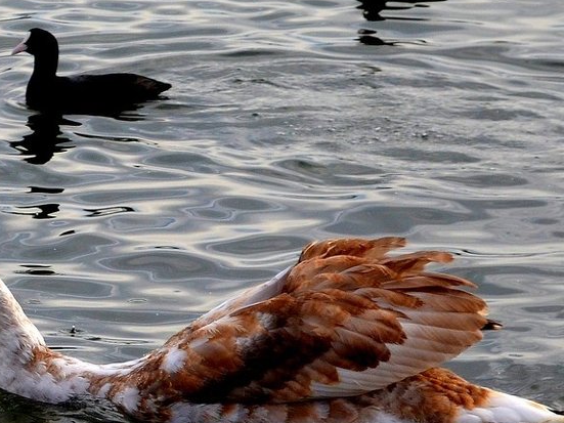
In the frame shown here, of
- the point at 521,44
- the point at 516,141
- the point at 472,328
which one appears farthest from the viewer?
the point at 521,44

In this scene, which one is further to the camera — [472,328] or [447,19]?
[447,19]

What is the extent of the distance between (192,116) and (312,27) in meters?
2.65

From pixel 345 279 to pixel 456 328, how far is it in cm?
61

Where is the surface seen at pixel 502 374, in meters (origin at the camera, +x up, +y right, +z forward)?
(-0.84, 1.13, 9.31)

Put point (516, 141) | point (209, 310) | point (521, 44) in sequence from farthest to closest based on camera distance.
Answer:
point (521, 44) → point (516, 141) → point (209, 310)

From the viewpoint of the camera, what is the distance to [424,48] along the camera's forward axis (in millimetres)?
15400

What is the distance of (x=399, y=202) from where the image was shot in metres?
11.7

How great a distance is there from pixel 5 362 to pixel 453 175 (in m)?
4.14

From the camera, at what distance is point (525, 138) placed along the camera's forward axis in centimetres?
1303

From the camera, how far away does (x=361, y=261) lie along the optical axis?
8.65 metres

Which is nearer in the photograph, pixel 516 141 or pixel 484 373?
pixel 484 373

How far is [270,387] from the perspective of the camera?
851 centimetres

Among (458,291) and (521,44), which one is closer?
(458,291)

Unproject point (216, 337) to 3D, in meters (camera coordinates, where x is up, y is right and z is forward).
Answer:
(-0.60, -0.31, 8.60)

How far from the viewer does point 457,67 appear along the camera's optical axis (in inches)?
582

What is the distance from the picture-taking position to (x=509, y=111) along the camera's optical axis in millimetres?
13672

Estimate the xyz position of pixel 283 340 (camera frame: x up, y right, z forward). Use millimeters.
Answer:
(-605, 4, 8416)

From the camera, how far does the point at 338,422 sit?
27.8ft

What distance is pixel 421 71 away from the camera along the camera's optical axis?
1470 cm

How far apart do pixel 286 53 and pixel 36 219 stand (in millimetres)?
4082

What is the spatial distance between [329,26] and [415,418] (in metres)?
8.05

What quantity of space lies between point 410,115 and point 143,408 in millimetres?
5335
